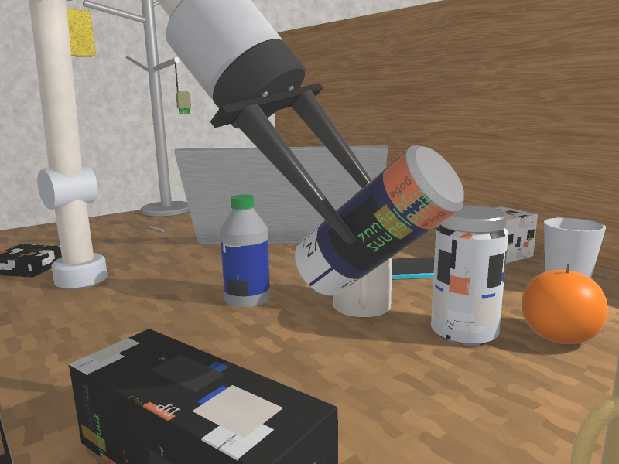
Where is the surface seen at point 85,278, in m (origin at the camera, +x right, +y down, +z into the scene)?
(-0.321, 0.067, 0.711)

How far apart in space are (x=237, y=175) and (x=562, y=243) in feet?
1.583

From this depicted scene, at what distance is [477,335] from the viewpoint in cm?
52.5

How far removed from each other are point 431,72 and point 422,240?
0.332 metres

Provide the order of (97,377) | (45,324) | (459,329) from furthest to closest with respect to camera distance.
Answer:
(45,324) > (459,329) > (97,377)

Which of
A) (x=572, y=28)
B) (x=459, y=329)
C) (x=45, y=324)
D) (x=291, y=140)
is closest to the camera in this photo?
(x=459, y=329)

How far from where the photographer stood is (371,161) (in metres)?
0.782

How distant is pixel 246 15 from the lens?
0.350m

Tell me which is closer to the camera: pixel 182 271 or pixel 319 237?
pixel 319 237

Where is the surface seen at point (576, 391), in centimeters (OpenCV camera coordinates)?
(24.2, 14.5, 45.0)

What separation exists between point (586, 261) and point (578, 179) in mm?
200

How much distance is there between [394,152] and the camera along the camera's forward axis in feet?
3.545

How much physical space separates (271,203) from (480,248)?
1.392 ft

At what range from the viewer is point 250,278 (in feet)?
2.080

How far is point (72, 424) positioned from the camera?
41.6 centimetres

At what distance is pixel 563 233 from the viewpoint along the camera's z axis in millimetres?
634

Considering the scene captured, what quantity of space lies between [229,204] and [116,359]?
0.491 meters

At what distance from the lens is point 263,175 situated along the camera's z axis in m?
0.803

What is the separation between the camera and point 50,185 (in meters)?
0.671

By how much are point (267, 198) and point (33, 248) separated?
39.3 cm

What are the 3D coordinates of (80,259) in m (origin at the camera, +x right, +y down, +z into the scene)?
(-0.330, 0.040, 0.717)

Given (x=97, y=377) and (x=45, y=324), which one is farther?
(x=45, y=324)
